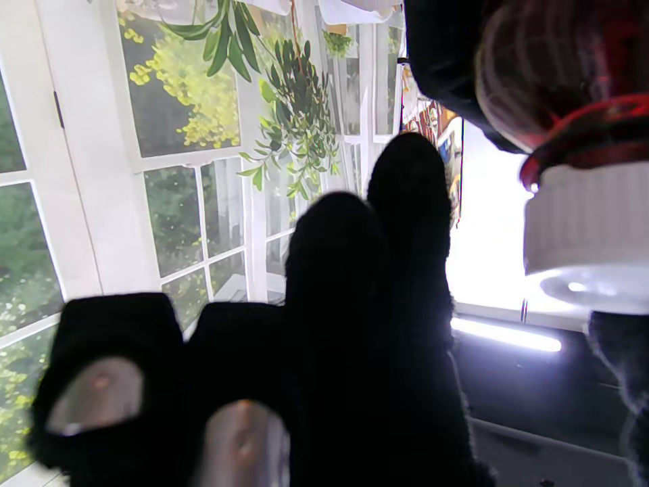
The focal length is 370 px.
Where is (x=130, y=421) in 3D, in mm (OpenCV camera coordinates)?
(-38, 35, 69)

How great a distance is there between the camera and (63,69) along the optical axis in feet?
1.23

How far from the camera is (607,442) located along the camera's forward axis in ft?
8.95

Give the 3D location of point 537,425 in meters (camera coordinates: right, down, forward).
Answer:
(1.588, 1.375, 2.938)

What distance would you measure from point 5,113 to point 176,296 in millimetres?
330

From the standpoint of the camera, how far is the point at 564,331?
325.1 centimetres

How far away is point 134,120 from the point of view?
1.488ft

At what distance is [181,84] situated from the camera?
1.648ft

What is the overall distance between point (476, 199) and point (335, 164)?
2.41 metres

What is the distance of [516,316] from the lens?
3365 millimetres

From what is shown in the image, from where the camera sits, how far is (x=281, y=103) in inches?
28.42

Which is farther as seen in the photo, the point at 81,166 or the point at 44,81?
the point at 81,166

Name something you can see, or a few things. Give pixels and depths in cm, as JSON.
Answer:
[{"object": "white ribbed cap", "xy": [618, 229], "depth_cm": 6.3}]

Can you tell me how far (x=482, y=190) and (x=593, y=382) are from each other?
169.8 centimetres

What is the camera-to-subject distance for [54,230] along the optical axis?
39.4 centimetres

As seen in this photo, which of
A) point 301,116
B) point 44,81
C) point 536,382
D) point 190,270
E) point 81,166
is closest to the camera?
point 44,81

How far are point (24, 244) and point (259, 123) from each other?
426 mm

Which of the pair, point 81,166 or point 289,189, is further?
point 289,189
